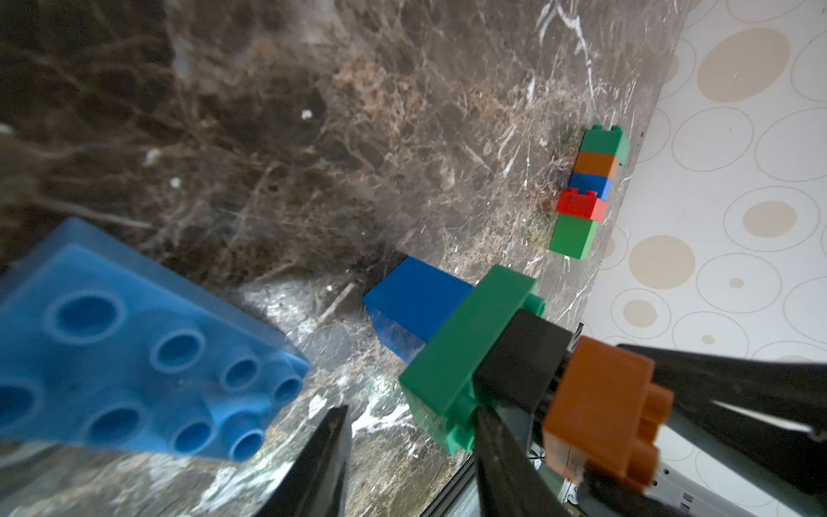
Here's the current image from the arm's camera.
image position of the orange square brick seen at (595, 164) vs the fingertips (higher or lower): higher
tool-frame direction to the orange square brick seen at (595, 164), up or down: up
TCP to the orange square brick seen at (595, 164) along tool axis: 225 mm
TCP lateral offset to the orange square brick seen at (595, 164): 180 mm right
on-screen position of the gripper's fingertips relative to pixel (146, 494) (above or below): above
